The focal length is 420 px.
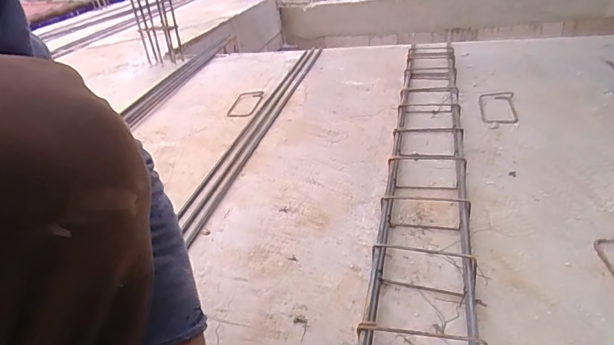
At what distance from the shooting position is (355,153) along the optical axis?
1.003 m

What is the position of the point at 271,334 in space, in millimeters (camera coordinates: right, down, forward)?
(-50, 231, 600)

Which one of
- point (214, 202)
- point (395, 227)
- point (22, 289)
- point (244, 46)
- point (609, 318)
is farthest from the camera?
point (244, 46)

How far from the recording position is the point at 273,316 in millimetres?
625

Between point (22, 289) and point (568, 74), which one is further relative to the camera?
point (568, 74)

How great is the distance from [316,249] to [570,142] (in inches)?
25.75

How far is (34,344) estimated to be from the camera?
212 mm

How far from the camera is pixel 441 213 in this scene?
789 mm

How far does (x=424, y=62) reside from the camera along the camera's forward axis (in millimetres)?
1327

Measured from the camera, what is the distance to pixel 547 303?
58.9 cm

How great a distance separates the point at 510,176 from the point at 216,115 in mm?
841

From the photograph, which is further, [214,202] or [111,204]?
[214,202]

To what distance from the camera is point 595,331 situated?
544 millimetres

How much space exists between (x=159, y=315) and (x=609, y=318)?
1.867ft

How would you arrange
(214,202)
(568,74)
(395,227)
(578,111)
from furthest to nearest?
(568,74)
(578,111)
(214,202)
(395,227)

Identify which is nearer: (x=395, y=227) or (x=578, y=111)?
(x=395, y=227)

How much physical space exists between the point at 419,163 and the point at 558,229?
300mm

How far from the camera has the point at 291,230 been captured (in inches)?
30.88

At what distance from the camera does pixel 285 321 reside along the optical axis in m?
0.616

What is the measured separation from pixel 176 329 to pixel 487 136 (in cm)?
87.0

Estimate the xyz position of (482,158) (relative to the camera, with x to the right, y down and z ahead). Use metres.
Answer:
(0.385, -0.030, 0.927)

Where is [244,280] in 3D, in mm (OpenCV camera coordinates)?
(-102, 176, 693)

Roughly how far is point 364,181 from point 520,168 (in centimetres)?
32.7
